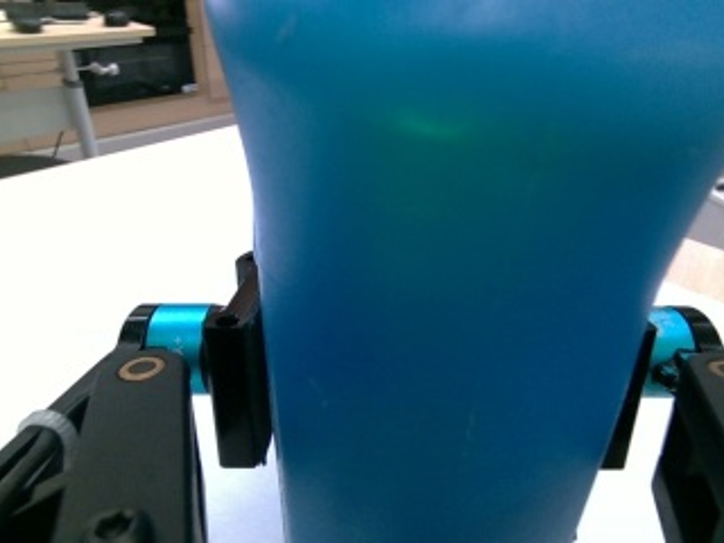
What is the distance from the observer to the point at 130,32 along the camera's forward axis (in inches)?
44.25

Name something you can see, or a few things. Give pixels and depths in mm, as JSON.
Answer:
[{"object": "bottle", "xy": [458, 261], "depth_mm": 52}]

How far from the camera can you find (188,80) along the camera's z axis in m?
2.09

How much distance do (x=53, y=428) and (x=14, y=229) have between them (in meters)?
0.32

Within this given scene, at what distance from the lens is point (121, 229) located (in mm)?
335

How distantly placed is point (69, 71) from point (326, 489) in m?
1.62

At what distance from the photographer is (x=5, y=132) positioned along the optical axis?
1378mm

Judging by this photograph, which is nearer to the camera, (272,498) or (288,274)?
(288,274)

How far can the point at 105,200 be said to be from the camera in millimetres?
372

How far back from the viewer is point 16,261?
0.956 ft

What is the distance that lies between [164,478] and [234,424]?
0.126ft

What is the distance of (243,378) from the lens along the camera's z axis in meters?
0.09

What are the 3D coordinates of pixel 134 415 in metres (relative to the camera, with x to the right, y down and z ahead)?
(-0.029, 0.018, 0.062)

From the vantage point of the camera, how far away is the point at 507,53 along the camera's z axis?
0.137 feet

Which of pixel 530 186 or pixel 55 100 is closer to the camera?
pixel 530 186

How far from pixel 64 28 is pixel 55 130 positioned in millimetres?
432

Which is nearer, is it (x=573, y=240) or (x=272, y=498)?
(x=573, y=240)

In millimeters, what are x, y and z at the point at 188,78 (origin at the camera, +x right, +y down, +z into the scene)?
(-738, -825, 2085)
